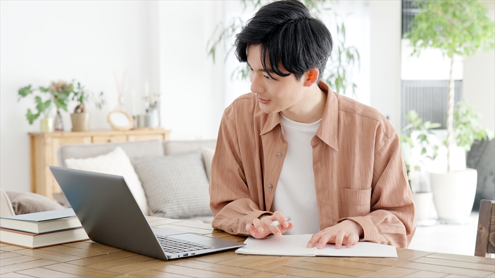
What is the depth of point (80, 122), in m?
4.770
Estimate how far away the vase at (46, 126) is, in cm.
469.5
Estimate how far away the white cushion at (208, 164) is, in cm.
376.4
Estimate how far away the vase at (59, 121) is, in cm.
483.2
